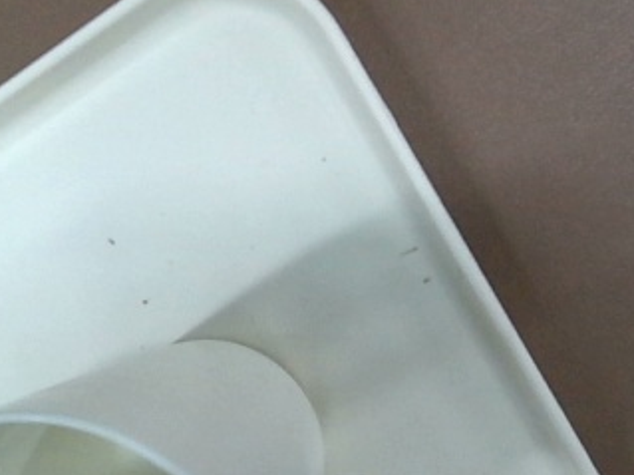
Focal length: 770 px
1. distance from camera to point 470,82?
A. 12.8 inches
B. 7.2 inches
B
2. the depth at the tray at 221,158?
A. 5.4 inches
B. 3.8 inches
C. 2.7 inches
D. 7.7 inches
D
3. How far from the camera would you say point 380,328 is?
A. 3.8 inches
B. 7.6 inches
B
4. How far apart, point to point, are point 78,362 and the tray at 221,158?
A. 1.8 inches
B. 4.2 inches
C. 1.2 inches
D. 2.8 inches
D
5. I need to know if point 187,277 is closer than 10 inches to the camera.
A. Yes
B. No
A
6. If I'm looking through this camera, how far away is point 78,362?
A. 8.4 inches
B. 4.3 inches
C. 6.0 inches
A
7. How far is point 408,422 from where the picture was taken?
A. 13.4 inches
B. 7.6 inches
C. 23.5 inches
B
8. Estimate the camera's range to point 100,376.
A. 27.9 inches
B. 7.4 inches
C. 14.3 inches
B
